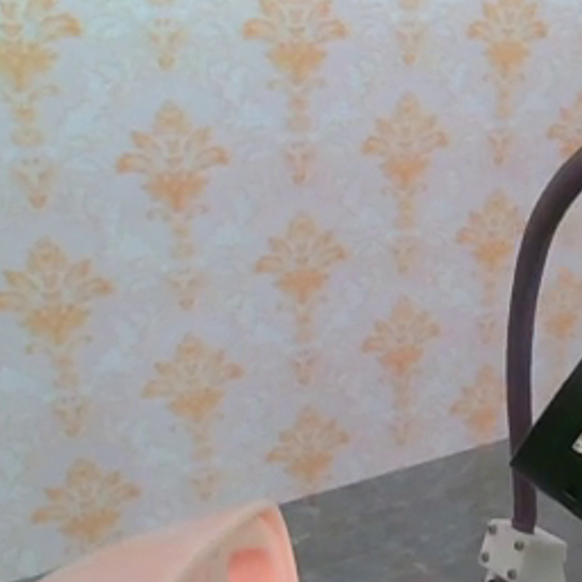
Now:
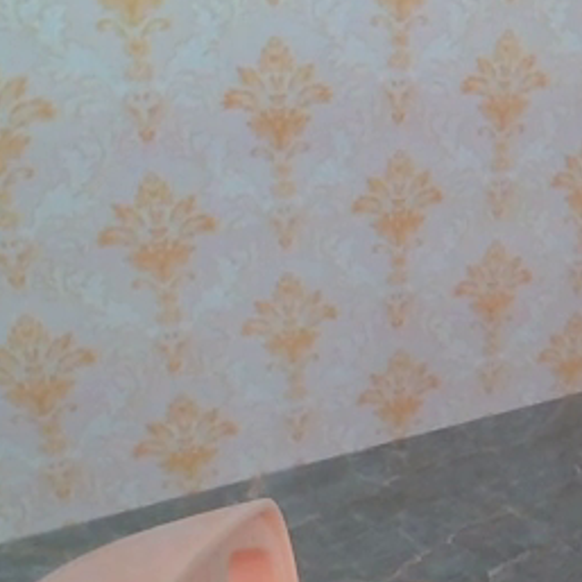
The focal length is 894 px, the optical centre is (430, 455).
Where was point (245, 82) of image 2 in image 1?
[139, 146]
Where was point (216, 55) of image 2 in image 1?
[108, 120]
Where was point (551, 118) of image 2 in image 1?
[453, 176]
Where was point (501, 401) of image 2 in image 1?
[414, 454]
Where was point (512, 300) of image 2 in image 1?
[421, 353]
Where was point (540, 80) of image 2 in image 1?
[441, 140]
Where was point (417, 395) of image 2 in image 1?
[328, 450]
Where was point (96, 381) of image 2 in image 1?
out of view
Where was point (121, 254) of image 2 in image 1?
[12, 319]
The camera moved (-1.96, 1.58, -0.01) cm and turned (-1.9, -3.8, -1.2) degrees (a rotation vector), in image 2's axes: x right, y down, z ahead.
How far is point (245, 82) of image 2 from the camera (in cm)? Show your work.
Same point in image 1: (139, 146)
Lens distortion: small
Corrected for the turn = (139, 146) rotated by (1.9, 3.8, 1.2) degrees = (207, 113)
Disparity in x = 207 - 245 = -38 px
Pixels from centre = 207 - 430 = -223 px
Depth = (focal length * move right - pixels from centre * move ahead) / disparity = (894 * (-1.96) - (-223) * (-0.01)) / (-38) = (-1752.24 - 2.23) / (-38) = -1754.47 / (-38) = 46.2 cm
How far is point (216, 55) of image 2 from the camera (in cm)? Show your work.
Same point in image 1: (108, 120)
Lens distortion: small
Corrected for the turn = (108, 120) rotated by (1.9, 3.8, 1.2) degrees = (177, 87)
Disparity in x = 177 - 216 = -39 px
Pixels from centre = 177 - 430 = -253 px
Depth = (focal length * move right - pixels from centre * move ahead) / disparity = (894 * (-1.96) - (-253) * (-0.01)) / (-39) = (-1752.24 - 2.53) / (-39) = -1754.77 / (-39) = 45.0 cm
